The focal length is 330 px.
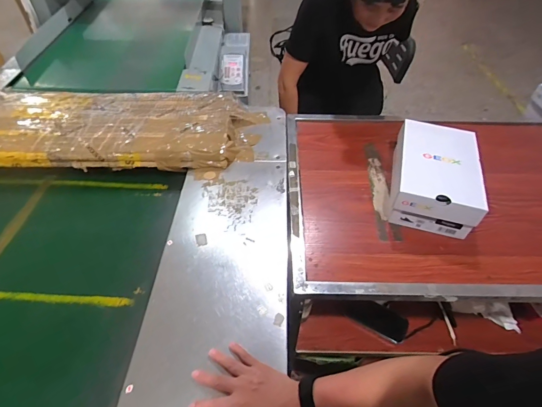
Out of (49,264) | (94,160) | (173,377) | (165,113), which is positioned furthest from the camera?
(165,113)

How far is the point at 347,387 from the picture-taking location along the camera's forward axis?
0.459 metres

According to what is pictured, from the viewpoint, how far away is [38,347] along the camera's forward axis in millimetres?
633

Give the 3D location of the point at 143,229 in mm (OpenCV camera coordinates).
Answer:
(-311, 64, 815)

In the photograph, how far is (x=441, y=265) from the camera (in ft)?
2.232

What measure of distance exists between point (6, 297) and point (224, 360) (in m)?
0.488

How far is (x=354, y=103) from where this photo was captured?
4.240 ft

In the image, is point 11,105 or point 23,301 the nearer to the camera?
point 23,301

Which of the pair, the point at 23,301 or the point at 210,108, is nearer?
the point at 23,301

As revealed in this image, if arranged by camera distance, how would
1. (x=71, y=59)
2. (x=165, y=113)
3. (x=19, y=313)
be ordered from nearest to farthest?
(x=19, y=313), (x=165, y=113), (x=71, y=59)

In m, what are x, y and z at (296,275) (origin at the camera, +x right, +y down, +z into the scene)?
(0.050, 0.142, 0.660)

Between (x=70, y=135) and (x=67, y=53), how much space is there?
0.632m

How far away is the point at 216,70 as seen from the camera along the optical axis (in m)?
1.320

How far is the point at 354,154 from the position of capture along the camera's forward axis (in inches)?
36.50

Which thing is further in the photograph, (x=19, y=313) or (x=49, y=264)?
(x=49, y=264)

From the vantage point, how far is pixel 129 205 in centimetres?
88.5

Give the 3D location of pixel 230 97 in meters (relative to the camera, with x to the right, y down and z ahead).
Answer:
(-0.133, -0.348, 1.093)

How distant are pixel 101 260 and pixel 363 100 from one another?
3.508 ft

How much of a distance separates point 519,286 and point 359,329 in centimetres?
41.7

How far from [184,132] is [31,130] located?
1.450 ft

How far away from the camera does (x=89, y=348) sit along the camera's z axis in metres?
0.625

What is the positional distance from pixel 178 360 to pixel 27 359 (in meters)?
0.295

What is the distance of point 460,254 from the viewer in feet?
2.352
